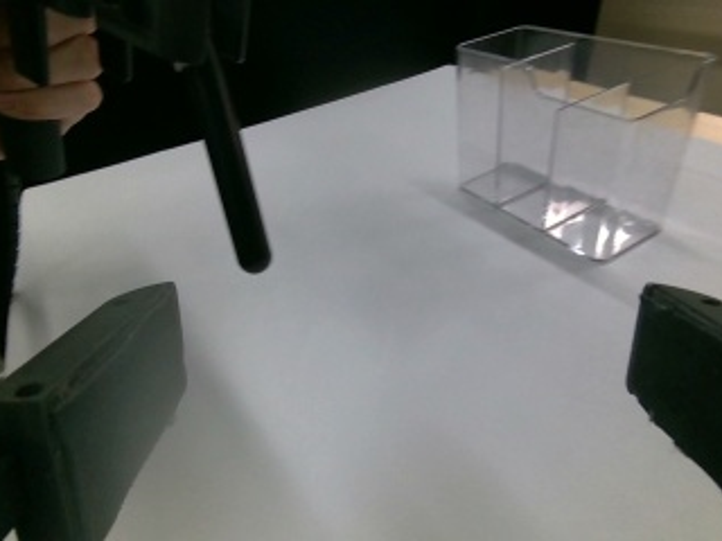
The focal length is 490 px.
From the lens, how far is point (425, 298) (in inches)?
10.69

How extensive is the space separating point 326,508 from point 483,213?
218mm

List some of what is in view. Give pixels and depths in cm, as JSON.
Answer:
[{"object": "organizer", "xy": [585, 136], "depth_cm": 24.7}]

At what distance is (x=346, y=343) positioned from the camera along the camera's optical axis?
9.90 inches

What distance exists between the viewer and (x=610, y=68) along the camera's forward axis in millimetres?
277

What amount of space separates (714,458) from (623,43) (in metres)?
0.265

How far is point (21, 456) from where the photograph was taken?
5.6cm

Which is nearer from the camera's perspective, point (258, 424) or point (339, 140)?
point (258, 424)

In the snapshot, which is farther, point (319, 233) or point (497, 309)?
point (319, 233)

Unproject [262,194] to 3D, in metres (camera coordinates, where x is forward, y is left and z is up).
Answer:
(0.394, 0.079, 0.061)

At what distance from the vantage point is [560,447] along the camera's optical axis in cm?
19.2

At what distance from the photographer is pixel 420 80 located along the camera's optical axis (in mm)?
572

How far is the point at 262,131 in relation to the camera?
19.99 inches

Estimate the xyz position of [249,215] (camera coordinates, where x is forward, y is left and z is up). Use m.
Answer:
(0.147, 0.034, 0.017)

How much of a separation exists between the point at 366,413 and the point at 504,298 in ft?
0.329

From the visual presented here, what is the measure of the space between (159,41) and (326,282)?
17.9cm

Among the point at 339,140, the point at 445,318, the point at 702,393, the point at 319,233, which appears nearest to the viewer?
the point at 702,393

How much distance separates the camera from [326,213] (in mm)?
360
